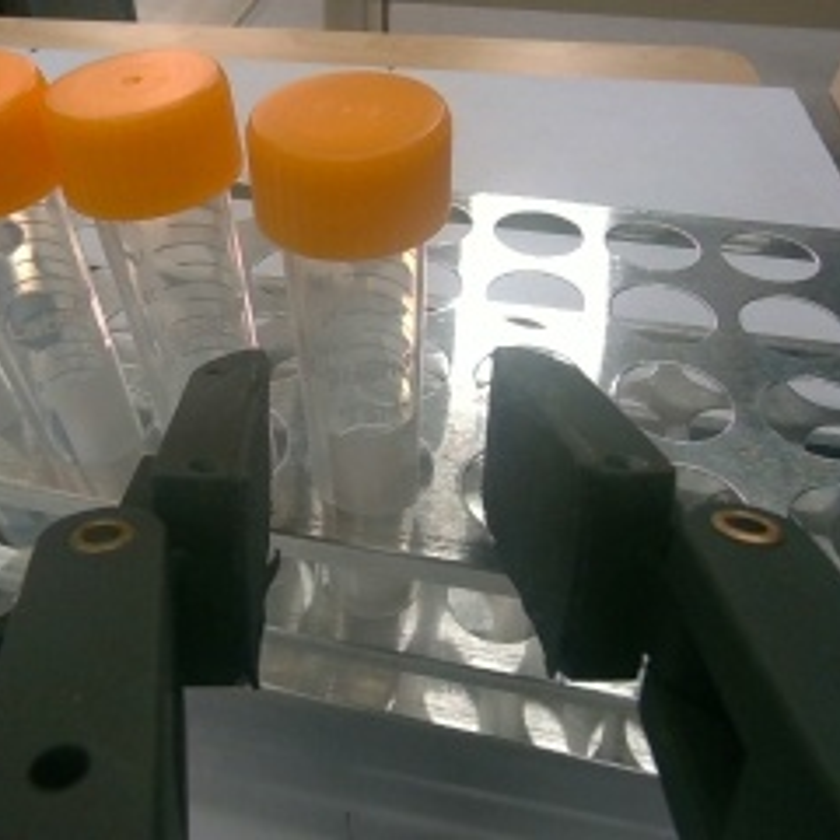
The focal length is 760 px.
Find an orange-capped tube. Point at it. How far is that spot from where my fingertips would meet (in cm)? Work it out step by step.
Where the fingertips would meet: pixel (384, 464), depth ~ 11.2 cm
Orange-capped tube: pixel (141, 124), depth ~ 7.6 cm
Ahead = object depth - fingertip depth = 7.6 - 11.2 = -3.6 cm
Right of the fingertips ~ -2.7 cm
Down from the fingertips ~ -3.6 cm
Distance = sqrt(ahead**2 + right**2 + down**2) = sqrt((-3.6)**2 + (-2.7)**2 + (-3.6)**2) = 5.8 cm
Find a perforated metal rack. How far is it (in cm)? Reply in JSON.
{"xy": [834, 362], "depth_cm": 13.2}
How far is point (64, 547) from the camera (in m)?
0.070
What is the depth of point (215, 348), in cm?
9.1
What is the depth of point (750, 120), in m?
0.349
